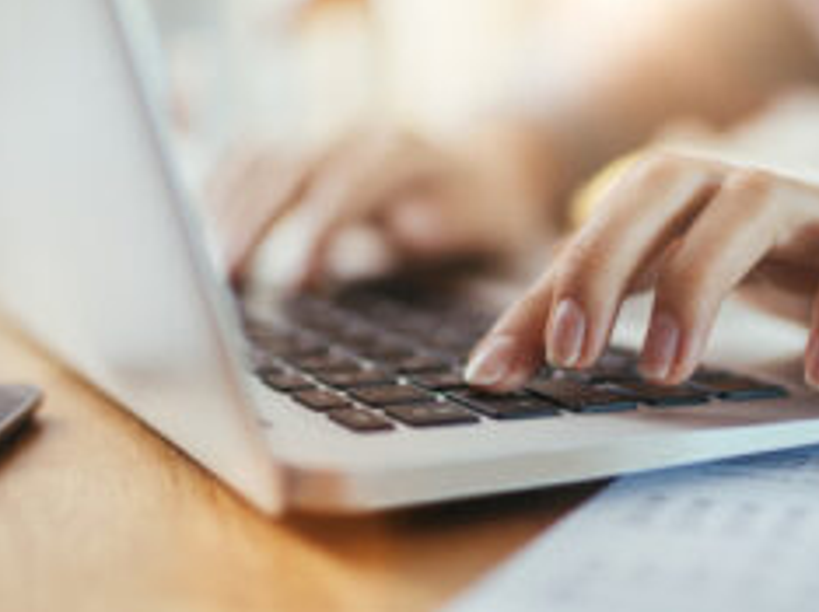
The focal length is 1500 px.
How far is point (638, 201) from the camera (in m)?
0.400
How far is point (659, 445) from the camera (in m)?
0.339
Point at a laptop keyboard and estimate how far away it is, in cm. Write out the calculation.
Position in the image: (428, 365)
Opposite edges: (253, 344), (778, 393)
Size in the image = sqrt((778 - 253)^2 + (393 - 344)^2) = 527 px
Real size ≈ 15.0 cm
Depth = focal length * real size / size in the image = 1500 * 15.0 / 527 = 42.7 cm
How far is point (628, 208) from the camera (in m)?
0.396
